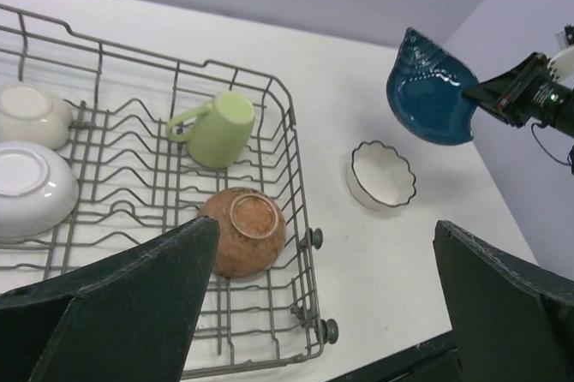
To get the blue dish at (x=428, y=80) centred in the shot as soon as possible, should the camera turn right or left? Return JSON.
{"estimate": "right"}

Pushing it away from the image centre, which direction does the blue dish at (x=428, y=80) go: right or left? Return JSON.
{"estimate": "right"}

